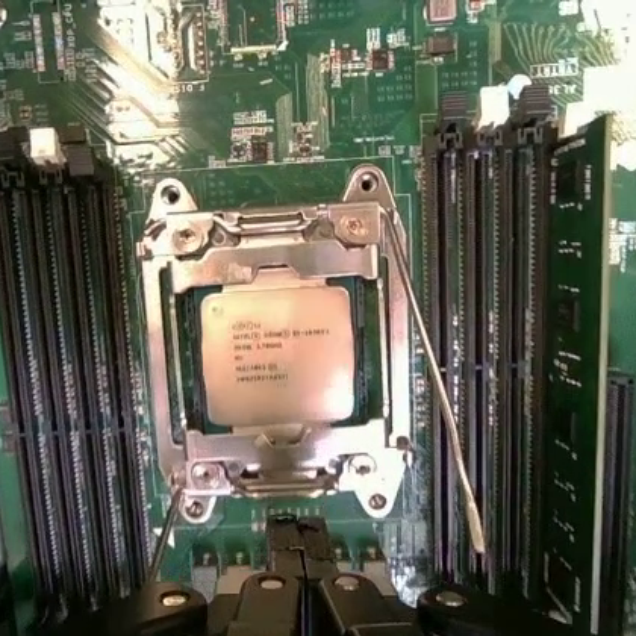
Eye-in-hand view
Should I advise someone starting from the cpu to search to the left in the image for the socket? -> Yes.
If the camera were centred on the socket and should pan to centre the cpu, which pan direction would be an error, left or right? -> Left.
